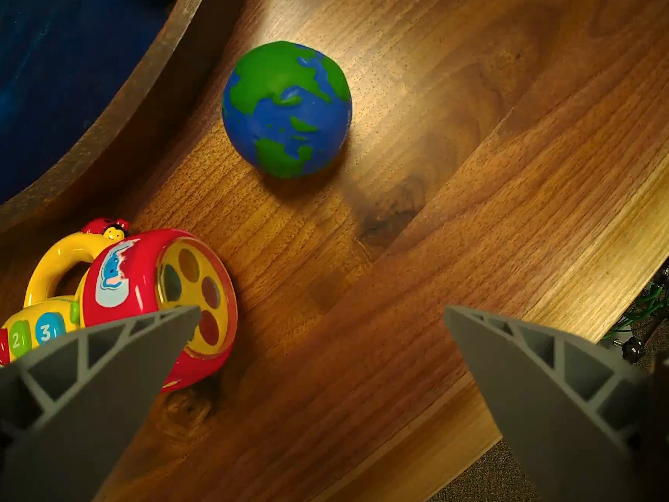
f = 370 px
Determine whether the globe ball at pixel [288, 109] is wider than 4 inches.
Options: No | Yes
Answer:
No
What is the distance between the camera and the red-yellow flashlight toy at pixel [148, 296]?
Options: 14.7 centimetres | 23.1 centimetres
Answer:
14.7 centimetres
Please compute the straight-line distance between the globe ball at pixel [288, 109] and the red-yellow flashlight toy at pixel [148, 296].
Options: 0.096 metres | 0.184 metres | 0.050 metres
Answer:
0.096 metres
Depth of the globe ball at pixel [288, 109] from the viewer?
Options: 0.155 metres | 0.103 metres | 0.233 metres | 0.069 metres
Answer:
0.155 metres
